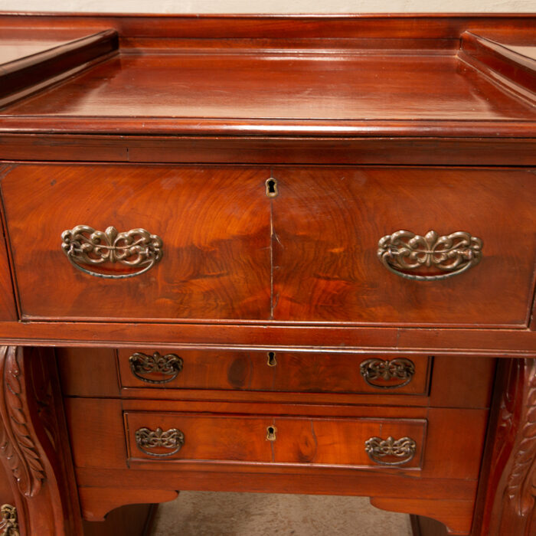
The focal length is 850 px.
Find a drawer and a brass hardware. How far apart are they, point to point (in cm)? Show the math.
Drawer: at (273, 244), depth ≈ 102.0 cm
Brass hardware: at (429, 253), depth ≈ 100.9 cm
Gap across the image ≈ 18.5 cm
Depth gap = 102.0 − 100.9 = 1.1 cm
Total distance = √(gap across the image² + depth gap²) = √(18.5² + 1.1²) = 18.5 cm
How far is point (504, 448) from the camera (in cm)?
114.2
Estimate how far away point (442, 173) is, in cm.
98.0
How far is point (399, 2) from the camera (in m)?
1.455
